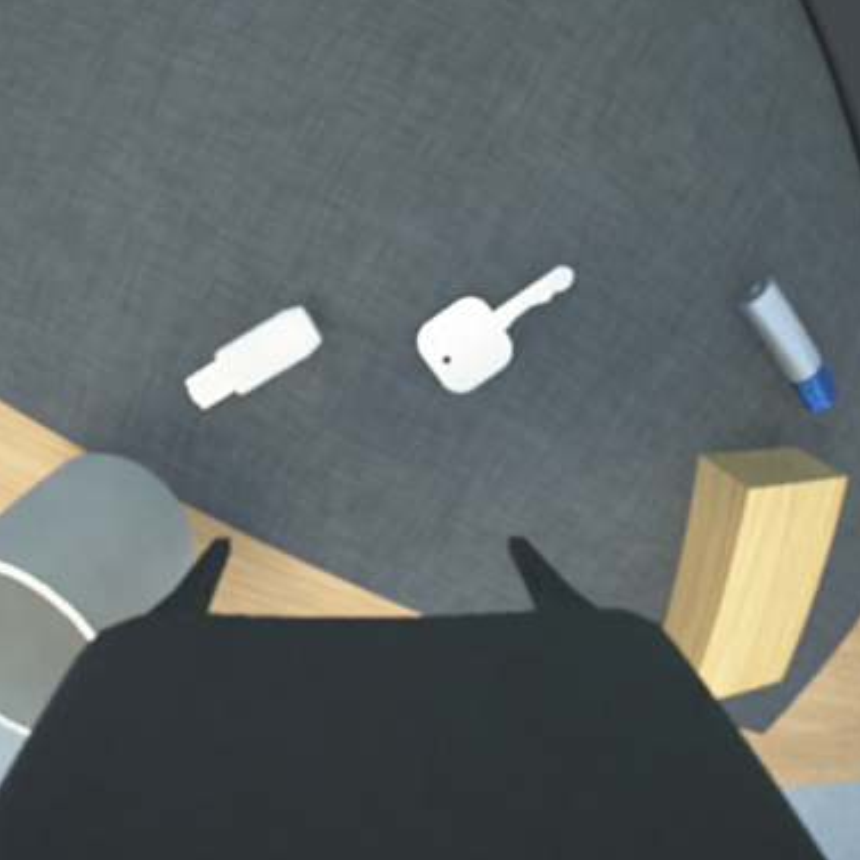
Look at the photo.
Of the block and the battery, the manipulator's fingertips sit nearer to the block.
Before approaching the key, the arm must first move 39 mm right and 54 mm up.
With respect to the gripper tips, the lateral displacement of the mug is 89 mm left.
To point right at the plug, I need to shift 37 mm left and 47 mm up.
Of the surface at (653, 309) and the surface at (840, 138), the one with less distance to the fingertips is the surface at (653, 309).
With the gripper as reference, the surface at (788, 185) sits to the right.
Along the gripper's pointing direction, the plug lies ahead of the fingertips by 44 mm.
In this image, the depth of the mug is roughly 150 mm.
